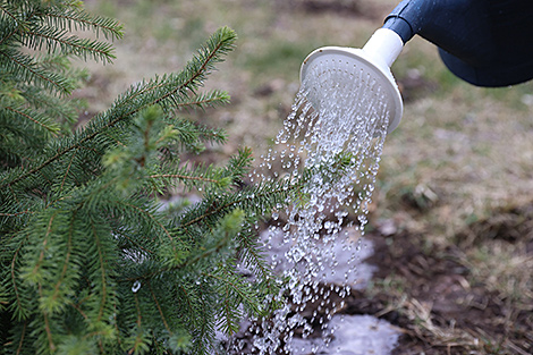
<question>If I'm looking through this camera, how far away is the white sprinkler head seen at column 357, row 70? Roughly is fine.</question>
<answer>Seen from the camera, the white sprinkler head seen at column 357, row 70 lies at a depth of 650 mm.</answer>
